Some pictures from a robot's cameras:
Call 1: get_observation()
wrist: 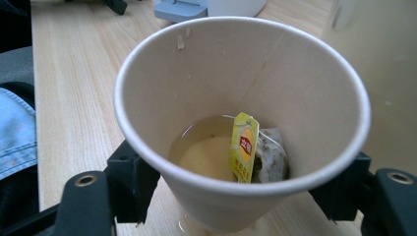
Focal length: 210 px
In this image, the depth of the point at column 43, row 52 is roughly 10.8 in.
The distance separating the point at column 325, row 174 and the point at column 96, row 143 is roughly 7.0 in.
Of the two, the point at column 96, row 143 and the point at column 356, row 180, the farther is the point at column 96, row 143.
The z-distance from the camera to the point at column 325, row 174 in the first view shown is 1.9 in.
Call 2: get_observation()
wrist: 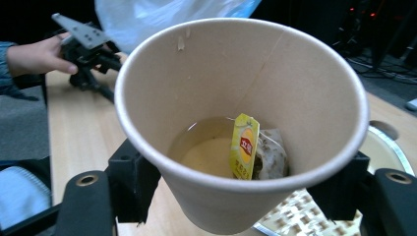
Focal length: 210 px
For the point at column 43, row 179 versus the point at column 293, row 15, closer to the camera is the point at column 43, row 179.
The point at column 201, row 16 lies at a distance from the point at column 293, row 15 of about 67.7 in.
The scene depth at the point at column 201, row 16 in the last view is 9.9 in.
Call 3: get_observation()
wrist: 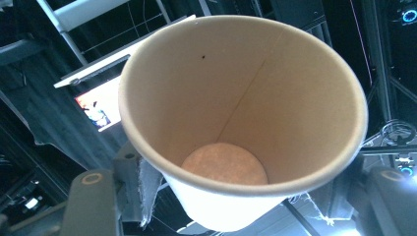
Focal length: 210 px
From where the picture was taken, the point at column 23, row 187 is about 37.1 in away.
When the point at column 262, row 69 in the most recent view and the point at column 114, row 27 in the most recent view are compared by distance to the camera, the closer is the point at column 262, row 69 in the most recent view.
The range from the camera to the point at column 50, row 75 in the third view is 73.7 in.
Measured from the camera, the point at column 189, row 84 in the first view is 4.3 in away.
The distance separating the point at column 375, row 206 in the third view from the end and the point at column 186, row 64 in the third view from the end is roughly 3.3 in.
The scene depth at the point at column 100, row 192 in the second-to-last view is 2.3 in.
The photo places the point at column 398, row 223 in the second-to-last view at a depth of 1.9 in.
